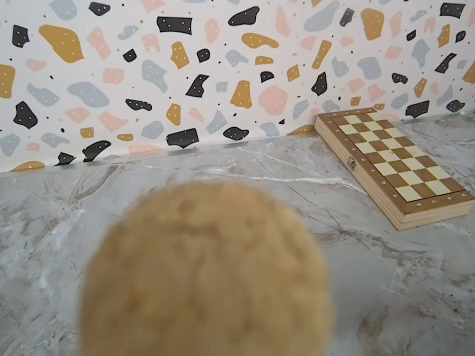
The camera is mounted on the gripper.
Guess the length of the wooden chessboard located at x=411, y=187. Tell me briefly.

About 0.242 m.

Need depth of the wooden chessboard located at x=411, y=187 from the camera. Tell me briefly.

Close to 0.498 m.

